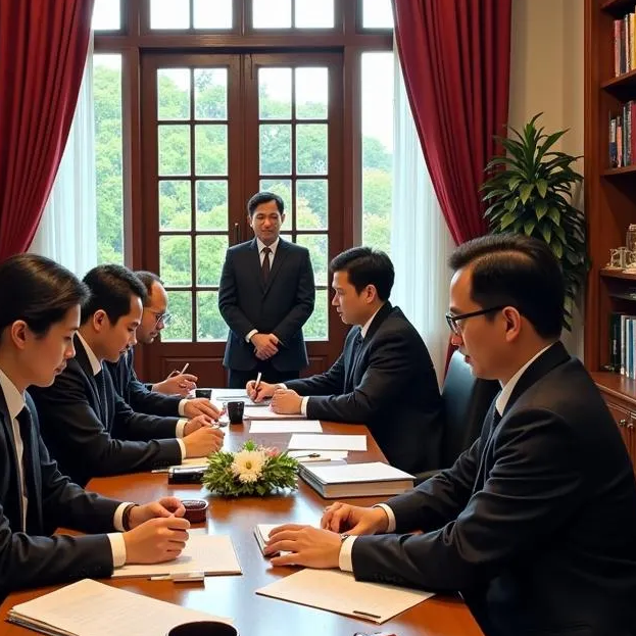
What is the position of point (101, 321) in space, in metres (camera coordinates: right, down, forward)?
(-0.62, 0.01, 2.75)

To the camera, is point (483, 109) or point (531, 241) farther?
point (483, 109)

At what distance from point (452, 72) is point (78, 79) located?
1917mm

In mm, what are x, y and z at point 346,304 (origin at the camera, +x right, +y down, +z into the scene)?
(99, -48, 3436)

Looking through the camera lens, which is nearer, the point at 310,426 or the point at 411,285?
the point at 310,426

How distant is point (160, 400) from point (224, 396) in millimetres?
412

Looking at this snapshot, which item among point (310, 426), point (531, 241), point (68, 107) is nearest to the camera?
point (531, 241)

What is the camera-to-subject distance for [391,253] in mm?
5236

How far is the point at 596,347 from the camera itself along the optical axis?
15.4ft

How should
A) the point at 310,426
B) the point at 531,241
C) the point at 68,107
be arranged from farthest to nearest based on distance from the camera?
the point at 68,107
the point at 310,426
the point at 531,241

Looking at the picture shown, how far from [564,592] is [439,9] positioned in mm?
3875

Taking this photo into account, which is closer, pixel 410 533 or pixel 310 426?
pixel 410 533

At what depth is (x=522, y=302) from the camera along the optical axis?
1855mm

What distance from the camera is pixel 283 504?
85.5 inches

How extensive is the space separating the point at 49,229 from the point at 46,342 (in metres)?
3.27

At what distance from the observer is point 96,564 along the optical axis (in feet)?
5.54

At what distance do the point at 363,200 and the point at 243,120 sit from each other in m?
0.79

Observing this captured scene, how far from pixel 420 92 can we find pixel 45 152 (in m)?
1.94

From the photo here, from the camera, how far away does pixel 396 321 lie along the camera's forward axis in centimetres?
338

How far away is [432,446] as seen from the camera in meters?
3.32

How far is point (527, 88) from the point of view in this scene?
5213 millimetres

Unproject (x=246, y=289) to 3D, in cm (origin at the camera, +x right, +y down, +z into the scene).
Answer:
(-35, -14, 475)

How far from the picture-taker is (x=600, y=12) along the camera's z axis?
4.63 meters
